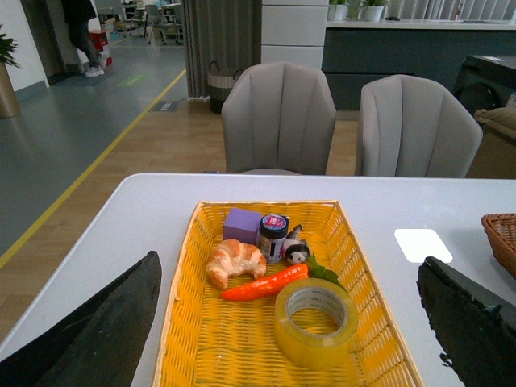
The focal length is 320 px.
If the robot picked up the yellow tray-basket at 218,342, would it need to carry it left or right to reach the tape?
right
Can you tell me whether the gripper should move up or down in the image to get closer to the tape?
down
